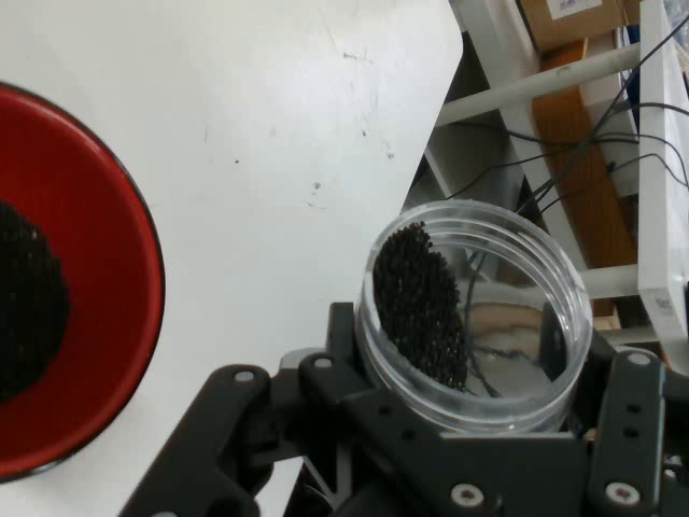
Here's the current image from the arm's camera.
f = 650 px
Could you check which is nearer to the camera, pixel (600, 306) or pixel (479, 67)?
=> Pixel (479, 67).
Could you check which is nearer to the camera, pixel (516, 41) or pixel (172, 49)?
=> Pixel (172, 49).
Could you check which is nearer to the camera, pixel (193, 82) or pixel (576, 57)?
=> Pixel (193, 82).
